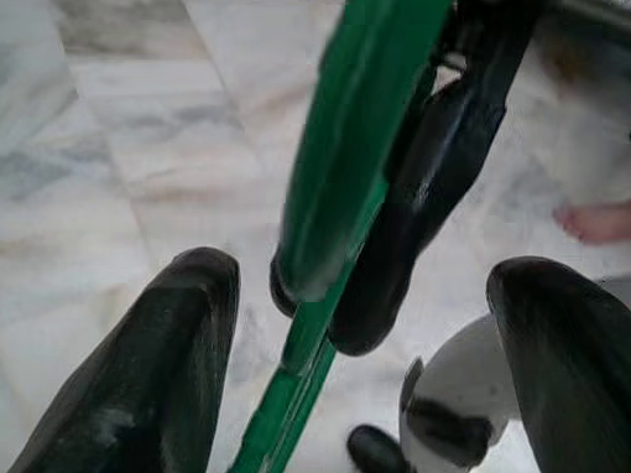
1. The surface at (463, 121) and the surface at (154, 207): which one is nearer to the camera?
the surface at (463, 121)
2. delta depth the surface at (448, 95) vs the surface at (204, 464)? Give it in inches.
1.0 inches
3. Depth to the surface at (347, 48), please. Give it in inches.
2.5 inches
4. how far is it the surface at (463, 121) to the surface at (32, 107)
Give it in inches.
45.4 inches
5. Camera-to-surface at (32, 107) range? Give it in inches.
41.4 inches
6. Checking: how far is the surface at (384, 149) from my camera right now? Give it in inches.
2.8 inches
